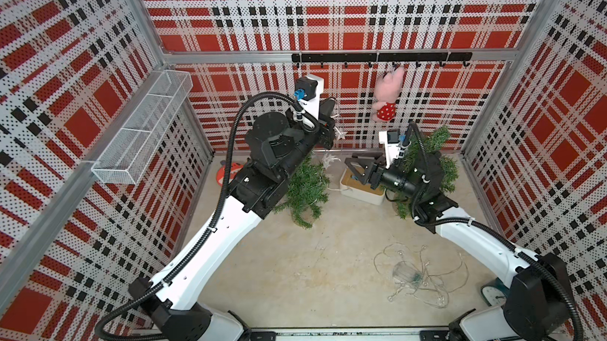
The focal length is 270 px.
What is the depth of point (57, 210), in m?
0.543
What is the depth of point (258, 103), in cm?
109.0
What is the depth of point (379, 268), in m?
0.895
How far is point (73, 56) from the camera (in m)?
0.613
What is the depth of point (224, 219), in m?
0.433
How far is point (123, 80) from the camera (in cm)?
76.2
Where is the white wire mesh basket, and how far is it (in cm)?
(125, 160), 69.6 cm
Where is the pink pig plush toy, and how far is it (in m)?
(388, 85), 0.929 m
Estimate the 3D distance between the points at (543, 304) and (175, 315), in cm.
55.5
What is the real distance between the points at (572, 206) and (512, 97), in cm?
43.8
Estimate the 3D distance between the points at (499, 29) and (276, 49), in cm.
72.6
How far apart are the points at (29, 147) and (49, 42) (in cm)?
22.5
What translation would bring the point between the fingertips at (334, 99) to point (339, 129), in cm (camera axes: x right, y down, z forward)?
1.5, 5.2, 6.1
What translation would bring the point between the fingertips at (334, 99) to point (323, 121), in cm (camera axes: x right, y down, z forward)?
-2.1, 6.1, -7.2
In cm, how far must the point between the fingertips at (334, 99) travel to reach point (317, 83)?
12.0
